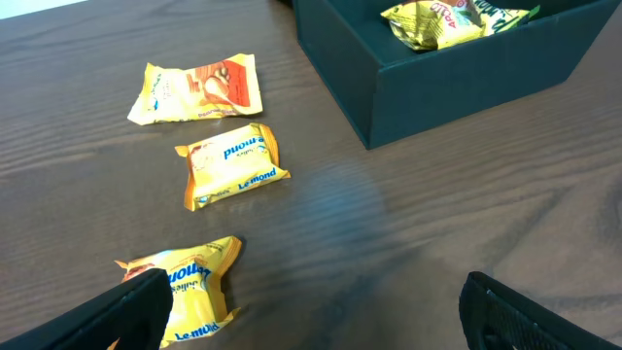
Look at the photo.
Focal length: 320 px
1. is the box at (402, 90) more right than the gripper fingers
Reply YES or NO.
YES
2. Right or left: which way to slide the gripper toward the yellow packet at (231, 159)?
Left
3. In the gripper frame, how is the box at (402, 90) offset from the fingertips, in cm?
Right 6.2 centimetres; up 2.9 centimetres; forward 15.1 centimetres
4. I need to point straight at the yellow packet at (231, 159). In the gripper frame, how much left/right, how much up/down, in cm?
Left 6.1 centimetres; down 2.2 centimetres
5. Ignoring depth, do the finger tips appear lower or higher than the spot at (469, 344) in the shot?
Higher
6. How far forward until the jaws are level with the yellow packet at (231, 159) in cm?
~14.9 centimetres
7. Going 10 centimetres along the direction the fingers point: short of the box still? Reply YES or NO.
YES
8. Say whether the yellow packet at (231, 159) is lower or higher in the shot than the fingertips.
Higher
